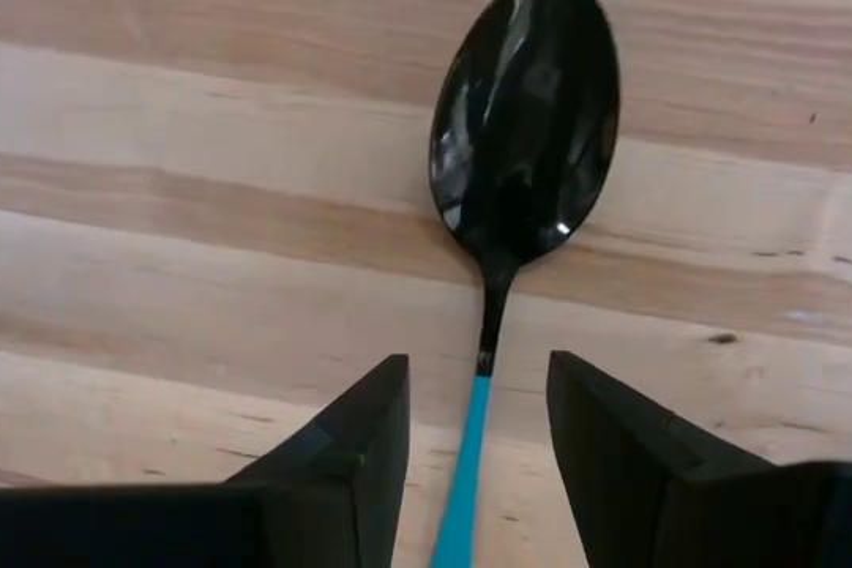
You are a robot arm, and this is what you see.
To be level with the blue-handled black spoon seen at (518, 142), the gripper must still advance 2.0 cm.
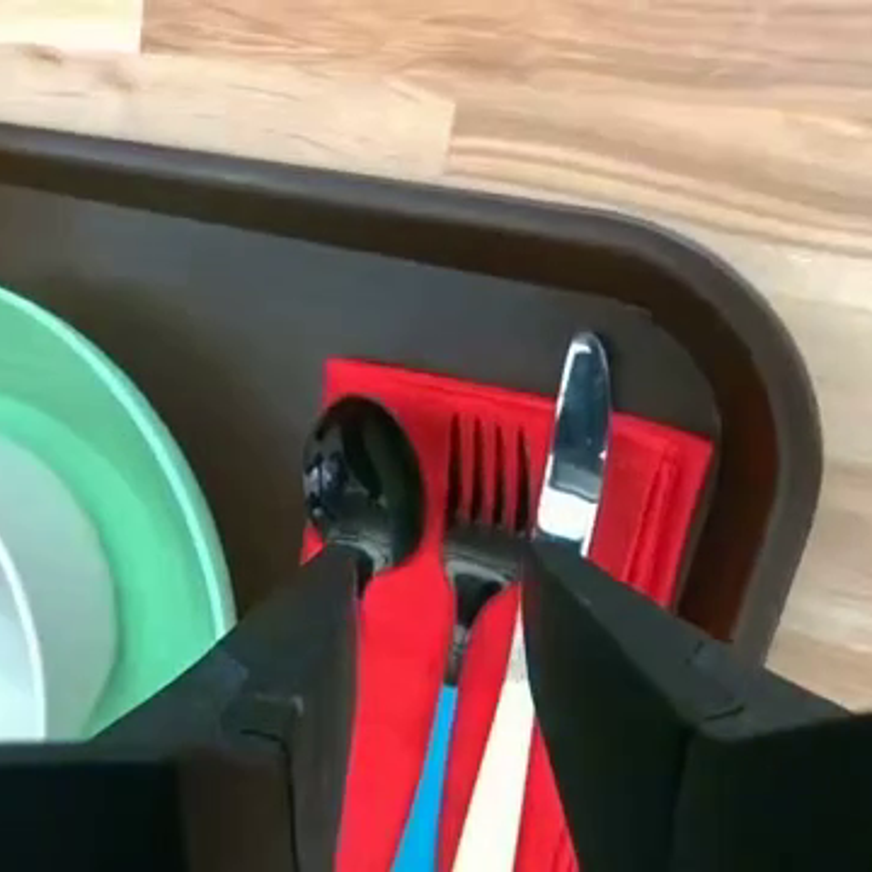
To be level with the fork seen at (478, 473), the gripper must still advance 12.3 cm.
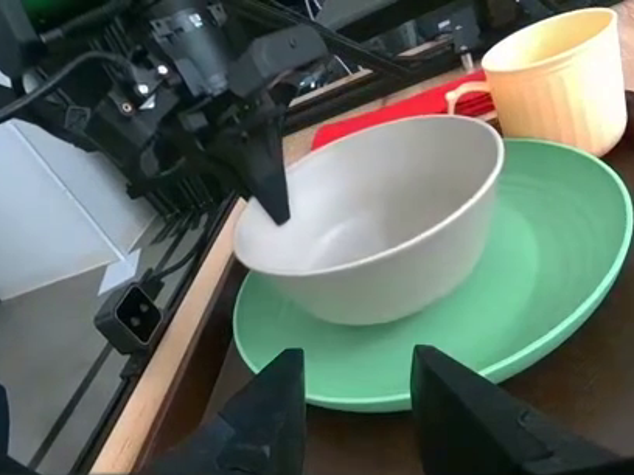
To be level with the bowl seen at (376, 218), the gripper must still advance 28.0 cm.
